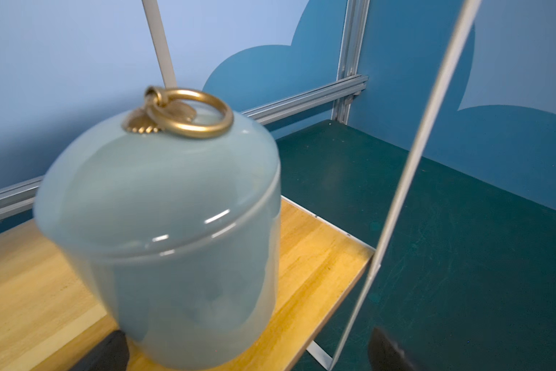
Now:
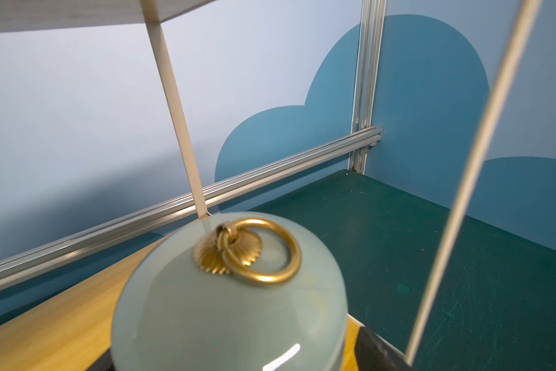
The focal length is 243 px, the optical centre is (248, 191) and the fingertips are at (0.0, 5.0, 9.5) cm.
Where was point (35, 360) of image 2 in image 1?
[20, 270]
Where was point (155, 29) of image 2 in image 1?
out of view
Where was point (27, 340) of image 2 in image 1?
[9, 255]
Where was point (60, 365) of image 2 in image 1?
[47, 272]
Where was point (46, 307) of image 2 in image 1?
[26, 227]
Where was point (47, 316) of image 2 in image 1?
[28, 234]
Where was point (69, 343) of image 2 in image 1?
[55, 255]
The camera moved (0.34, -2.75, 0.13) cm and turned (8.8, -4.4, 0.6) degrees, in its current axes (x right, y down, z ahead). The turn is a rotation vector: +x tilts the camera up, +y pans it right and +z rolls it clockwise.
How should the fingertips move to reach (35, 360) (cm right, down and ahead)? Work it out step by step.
In image 1: (20, 270)
Lens distortion: small, but non-square pixels can throw off triangulation
Estimated depth ~ 14.8 cm
Right of the camera ~ -13.0 cm
Down from the camera ~ 9.6 cm
From the fingertips = (right, down, depth) - fingertips = (-13.0, 9.6, 14.8) - (0.0, 5.0, 9.5) = (-13.0, 4.6, 5.3) cm
Between the fingers? no
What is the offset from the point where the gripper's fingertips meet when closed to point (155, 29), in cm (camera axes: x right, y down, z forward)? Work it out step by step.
In image 1: out of view, so can't triangulate
Estimated depth ~ 17.3 cm
Right of the camera ~ -6.6 cm
Down from the camera ~ -10.9 cm
From the fingertips = (right, down, depth) - fingertips = (-6.6, -10.9, 17.3) - (0.0, 5.0, 9.5) = (-6.6, -15.9, 7.8) cm
Between the fingers? no
